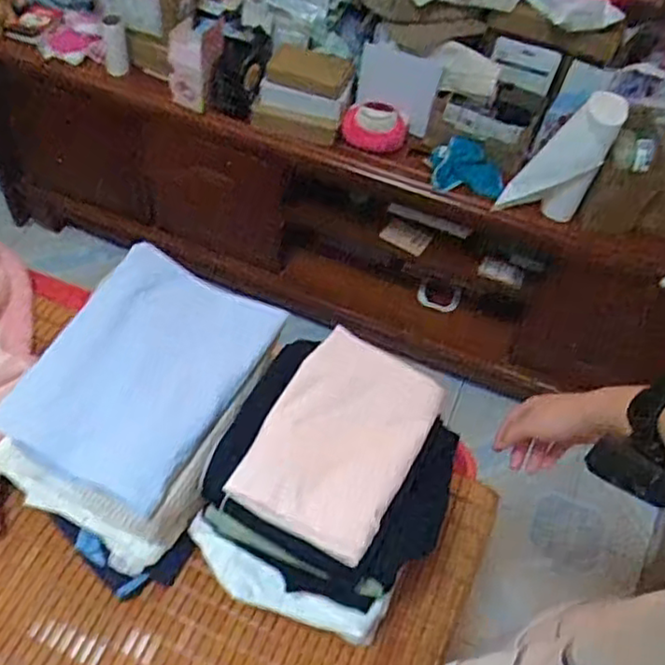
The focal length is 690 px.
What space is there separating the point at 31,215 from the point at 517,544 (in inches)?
59.64

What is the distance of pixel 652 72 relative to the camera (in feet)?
3.803

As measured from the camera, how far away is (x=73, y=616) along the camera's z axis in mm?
813

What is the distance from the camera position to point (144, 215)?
5.611ft

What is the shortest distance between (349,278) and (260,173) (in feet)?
1.221

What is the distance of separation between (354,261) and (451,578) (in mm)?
875

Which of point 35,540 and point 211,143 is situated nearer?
point 35,540

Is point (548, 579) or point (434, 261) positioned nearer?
point (548, 579)

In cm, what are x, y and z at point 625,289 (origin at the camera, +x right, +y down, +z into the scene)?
(49.9, -7.3, 123.0)

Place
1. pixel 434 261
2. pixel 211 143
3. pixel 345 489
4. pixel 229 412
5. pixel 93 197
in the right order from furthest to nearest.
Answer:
1. pixel 93 197
2. pixel 434 261
3. pixel 211 143
4. pixel 229 412
5. pixel 345 489

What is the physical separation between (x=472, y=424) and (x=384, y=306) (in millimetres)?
351

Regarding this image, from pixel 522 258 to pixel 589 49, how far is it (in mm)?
366

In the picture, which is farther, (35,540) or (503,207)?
(503,207)

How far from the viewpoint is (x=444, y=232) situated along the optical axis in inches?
56.51

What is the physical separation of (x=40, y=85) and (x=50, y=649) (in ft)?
3.855

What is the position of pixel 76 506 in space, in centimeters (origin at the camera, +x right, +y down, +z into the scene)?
(-31.6, 21.5, 82.3)

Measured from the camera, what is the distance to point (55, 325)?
1.042 m

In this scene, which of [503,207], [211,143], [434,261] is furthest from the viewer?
[434,261]

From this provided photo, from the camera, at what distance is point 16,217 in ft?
6.345

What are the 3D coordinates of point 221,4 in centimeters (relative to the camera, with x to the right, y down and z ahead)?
(-21.4, -63.0, 133.0)

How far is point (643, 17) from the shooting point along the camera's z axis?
116.3 centimetres

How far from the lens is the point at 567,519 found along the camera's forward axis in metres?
1.494

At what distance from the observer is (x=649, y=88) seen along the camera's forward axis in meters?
1.155
